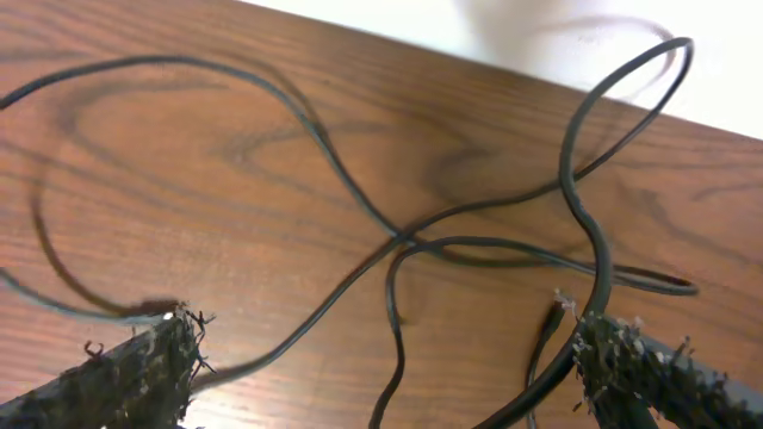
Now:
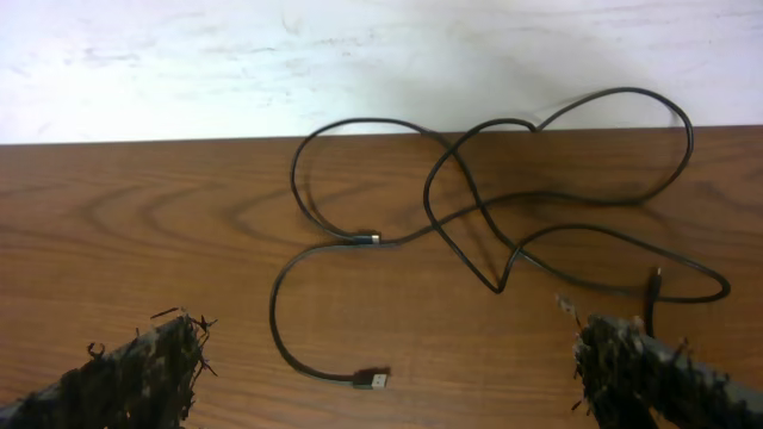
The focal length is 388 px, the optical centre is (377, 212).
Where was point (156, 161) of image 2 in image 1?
out of view
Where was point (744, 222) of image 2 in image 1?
[673, 253]
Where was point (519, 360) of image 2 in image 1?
[360, 394]
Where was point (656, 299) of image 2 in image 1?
[550, 336]
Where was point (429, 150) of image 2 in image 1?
[306, 50]
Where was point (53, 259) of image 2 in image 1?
out of view
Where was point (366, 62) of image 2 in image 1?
out of view
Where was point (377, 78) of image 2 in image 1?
out of view
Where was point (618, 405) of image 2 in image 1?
on the gripper
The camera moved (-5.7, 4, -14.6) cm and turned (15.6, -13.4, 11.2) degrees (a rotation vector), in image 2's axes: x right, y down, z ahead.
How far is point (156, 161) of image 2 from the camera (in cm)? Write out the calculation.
In image 1: out of view, so can't triangulate
Depth by eye: about 49.7 cm
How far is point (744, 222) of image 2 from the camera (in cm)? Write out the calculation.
In image 1: (673, 253)
Lens distortion: small
With the camera's turn undone = (673, 253) rotated by (-15.6, 13.4, -11.2) degrees = (892, 301)
Disparity in x = 892 - 744 = 148 px
Pixels from centre = 892 - 377 = 515 px
Depth = (focal length * move right - pixels from centre * move ahead) / disparity = (388 * (-5.7) - 515 * (-14.6)) / 148 = (-2211.6 - (-7519)) / 148 = 5307.4 / 148 = 35.9 cm
